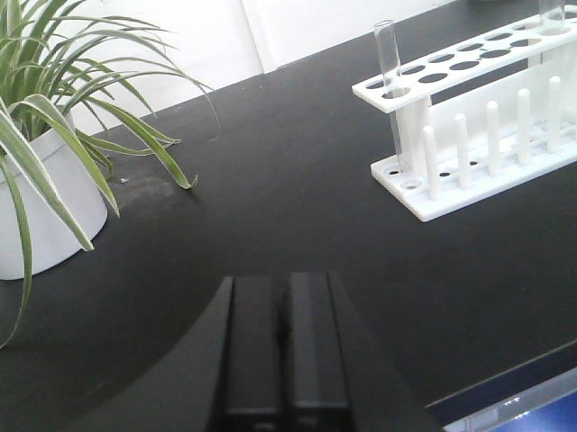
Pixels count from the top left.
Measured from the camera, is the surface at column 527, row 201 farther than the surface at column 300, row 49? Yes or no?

no

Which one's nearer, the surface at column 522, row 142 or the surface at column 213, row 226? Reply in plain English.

Of the two, the surface at column 522, row 142 and the surface at column 213, row 226, the one nearest the camera is the surface at column 522, row 142.

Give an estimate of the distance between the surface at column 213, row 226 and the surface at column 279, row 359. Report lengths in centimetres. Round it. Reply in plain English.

The actual distance between the surface at column 213, row 226 and the surface at column 279, row 359 is close to 38 cm.

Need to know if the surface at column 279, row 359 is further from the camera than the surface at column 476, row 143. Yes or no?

no

